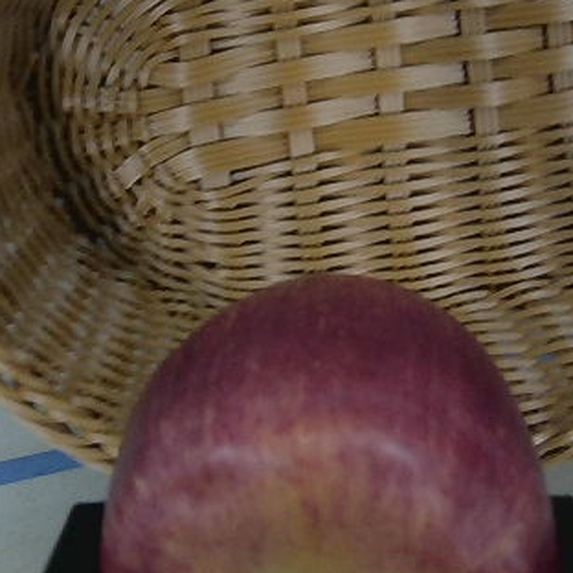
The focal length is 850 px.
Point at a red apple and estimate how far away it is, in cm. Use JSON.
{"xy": [329, 496], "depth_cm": 11.6}
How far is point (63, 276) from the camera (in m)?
0.291
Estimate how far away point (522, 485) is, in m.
0.127
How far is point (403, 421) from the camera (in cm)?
12.1
